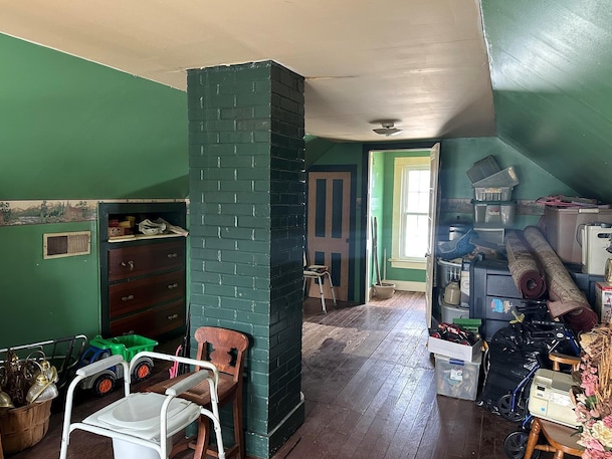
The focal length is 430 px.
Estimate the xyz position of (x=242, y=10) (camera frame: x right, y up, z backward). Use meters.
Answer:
(-0.25, 0.86, -1.66)

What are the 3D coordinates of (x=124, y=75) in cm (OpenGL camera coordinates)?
(-111, 94, -259)

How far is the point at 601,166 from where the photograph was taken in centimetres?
279

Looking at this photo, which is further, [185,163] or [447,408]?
[185,163]

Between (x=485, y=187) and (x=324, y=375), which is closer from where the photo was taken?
(x=324, y=375)

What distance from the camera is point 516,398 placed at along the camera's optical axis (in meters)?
2.91

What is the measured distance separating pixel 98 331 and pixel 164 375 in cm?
66

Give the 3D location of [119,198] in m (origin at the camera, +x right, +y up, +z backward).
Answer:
(-1.64, 0.27, -3.72)

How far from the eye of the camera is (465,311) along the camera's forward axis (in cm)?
395

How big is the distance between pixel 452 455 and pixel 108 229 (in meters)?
3.11

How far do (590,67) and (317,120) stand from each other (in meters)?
2.71

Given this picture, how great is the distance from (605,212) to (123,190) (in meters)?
3.92

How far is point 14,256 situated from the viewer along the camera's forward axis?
2942mm

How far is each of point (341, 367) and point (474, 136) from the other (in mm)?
3089

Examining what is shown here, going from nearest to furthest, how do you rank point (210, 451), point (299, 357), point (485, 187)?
point (210, 451), point (299, 357), point (485, 187)

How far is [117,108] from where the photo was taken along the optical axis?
2.76m

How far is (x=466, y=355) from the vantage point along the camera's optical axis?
3218mm

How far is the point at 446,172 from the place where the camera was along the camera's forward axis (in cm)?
531

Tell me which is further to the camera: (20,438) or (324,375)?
(324,375)

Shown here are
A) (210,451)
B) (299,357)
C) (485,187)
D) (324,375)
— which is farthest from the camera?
(485,187)

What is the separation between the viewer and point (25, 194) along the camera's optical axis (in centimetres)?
294

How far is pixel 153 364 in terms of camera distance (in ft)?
12.0

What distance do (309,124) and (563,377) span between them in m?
3.01
